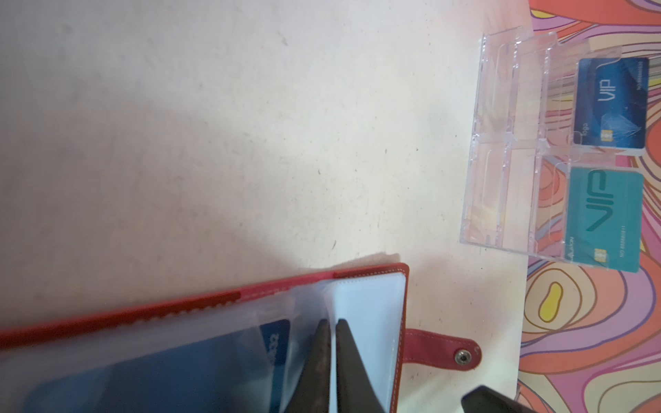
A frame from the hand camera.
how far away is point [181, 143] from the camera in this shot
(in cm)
about 6.2 cm

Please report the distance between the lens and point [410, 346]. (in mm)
about 146 mm

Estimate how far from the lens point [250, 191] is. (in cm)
about 7.6 cm

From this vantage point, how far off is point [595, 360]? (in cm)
about 49.7 cm

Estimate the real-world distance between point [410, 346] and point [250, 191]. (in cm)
about 13.6 cm

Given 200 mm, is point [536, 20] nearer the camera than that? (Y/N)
N

